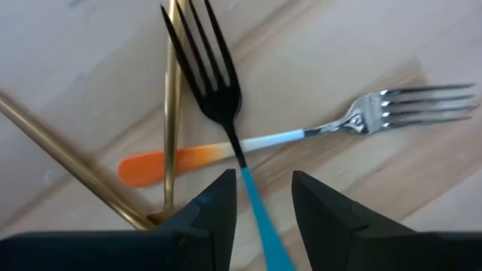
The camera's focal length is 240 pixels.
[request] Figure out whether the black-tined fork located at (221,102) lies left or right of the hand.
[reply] Left
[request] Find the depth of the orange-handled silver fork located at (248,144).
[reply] 12.6 centimeters
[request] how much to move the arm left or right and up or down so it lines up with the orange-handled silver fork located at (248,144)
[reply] Left by 0.7 centimeters, up by 0.9 centimeters
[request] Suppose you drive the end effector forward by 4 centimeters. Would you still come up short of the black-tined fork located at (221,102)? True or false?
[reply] False
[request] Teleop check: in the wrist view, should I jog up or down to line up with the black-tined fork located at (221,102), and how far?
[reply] Up by 3.1 centimeters
